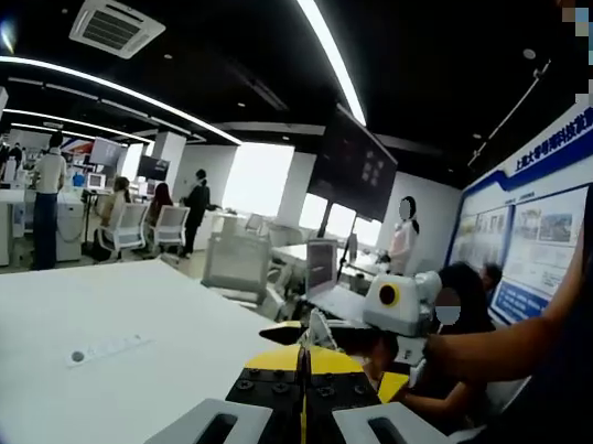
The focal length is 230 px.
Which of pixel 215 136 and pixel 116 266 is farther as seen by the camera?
pixel 215 136

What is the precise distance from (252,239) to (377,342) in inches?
59.74

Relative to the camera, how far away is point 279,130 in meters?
4.427

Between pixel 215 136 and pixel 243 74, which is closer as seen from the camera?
pixel 243 74

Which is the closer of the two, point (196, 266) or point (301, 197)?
point (196, 266)

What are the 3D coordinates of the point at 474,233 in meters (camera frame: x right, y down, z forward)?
(2.493, 0.113, 2.578)

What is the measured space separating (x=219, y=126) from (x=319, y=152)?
469.7 cm

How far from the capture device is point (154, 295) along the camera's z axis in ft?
2.511

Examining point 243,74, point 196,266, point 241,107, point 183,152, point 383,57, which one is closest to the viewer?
point 383,57

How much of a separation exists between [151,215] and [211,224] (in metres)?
1.657

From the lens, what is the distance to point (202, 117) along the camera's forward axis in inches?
171.05

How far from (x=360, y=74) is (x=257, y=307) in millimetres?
2663

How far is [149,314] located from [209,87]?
377.1 centimetres

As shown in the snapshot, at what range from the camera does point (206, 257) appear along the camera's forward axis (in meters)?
1.533

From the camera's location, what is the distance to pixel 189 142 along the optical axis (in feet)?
19.378

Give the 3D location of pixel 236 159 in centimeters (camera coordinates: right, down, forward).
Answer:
(-150.3, -157.8, 556.7)

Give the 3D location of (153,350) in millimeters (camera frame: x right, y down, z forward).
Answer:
(-391, 338, 471)

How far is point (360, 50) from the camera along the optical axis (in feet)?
6.013

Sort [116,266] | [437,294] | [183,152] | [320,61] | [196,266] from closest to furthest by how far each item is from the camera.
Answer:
[437,294] < [116,266] < [320,61] < [196,266] < [183,152]

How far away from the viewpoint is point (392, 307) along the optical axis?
22.3 centimetres

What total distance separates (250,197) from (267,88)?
277.1cm

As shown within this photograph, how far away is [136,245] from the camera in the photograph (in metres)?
2.241

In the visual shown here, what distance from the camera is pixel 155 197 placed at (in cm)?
265.4
